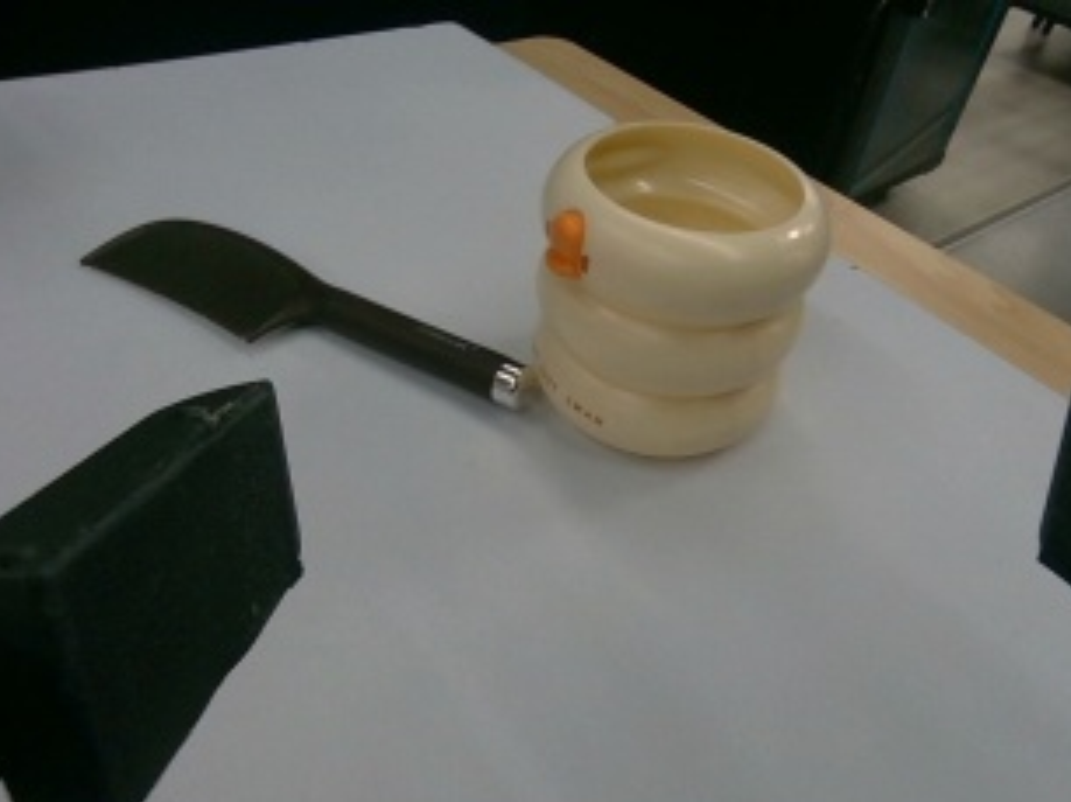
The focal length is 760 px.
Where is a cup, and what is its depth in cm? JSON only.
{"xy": [663, 260], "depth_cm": 23.3}
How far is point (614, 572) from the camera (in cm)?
26.2
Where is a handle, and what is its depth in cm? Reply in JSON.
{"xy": [362, 320], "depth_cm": 31.8}
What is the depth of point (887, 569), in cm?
27.8
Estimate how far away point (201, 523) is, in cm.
7.0
